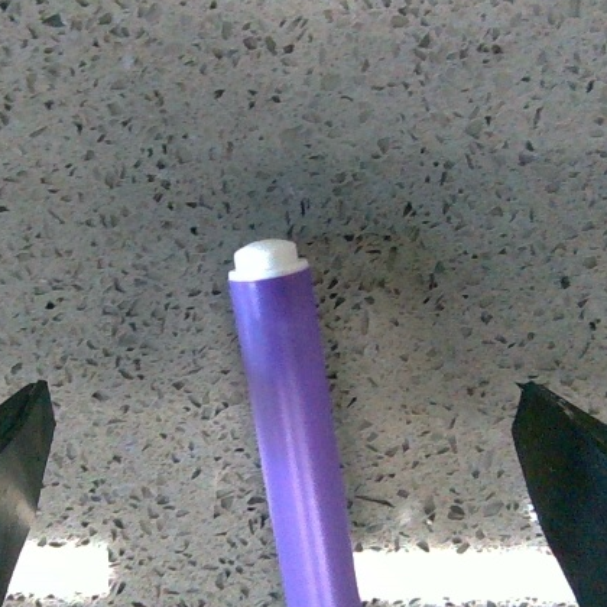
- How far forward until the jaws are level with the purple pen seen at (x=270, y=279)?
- Still 1.3 cm.
